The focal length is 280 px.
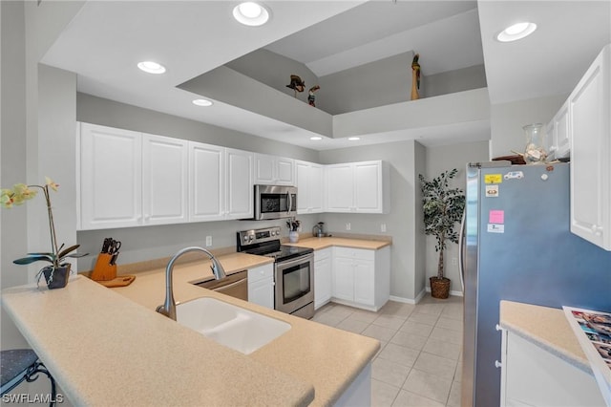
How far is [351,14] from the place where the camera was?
129 inches

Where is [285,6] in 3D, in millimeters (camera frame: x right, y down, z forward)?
(-91, -915, 1284)

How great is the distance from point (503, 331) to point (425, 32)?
366 cm

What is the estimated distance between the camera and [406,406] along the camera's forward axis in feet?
6.98

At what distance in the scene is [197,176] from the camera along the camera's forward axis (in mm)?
2723

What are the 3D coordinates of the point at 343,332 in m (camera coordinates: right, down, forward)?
(0.18, 0.62, 1.34)

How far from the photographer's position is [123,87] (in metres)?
2.15

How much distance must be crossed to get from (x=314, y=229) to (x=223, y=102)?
286 cm

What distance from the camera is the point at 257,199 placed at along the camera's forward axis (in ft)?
10.9

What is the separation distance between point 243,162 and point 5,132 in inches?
73.5

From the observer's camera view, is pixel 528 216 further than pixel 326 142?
No

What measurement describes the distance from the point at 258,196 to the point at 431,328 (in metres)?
2.65

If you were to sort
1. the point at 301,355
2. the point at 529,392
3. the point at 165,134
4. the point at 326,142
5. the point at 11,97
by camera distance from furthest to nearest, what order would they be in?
the point at 326,142
the point at 165,134
the point at 11,97
the point at 529,392
the point at 301,355

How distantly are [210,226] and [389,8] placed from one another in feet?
10.6

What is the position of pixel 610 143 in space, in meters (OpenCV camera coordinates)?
(1.21, -0.24, 1.10)

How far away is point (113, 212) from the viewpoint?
6.92 ft

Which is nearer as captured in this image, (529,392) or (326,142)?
(529,392)

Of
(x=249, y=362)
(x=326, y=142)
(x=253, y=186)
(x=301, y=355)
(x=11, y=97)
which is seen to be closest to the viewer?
(x=249, y=362)

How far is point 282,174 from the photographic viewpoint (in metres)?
3.75

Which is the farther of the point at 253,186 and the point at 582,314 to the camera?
the point at 253,186

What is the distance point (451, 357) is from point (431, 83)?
13.1 ft

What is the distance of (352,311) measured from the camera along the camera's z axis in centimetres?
391

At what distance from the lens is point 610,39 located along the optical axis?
1.59 meters
